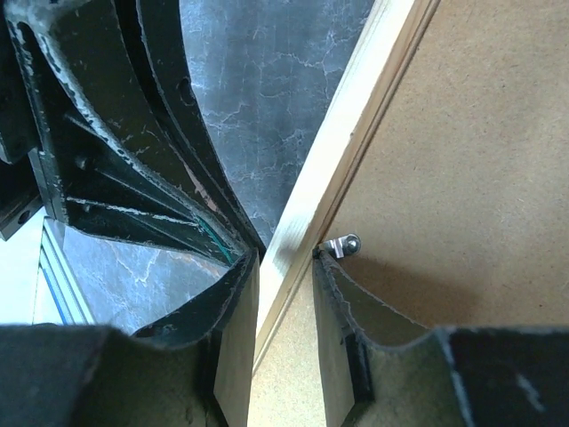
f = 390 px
What advance is still needed to bring the fingertips level with the wood strip at (400,17) (mm)? -> 38 mm.
On which side, left or right, of the fingers is the wood strip at (400,17)? -> Right.
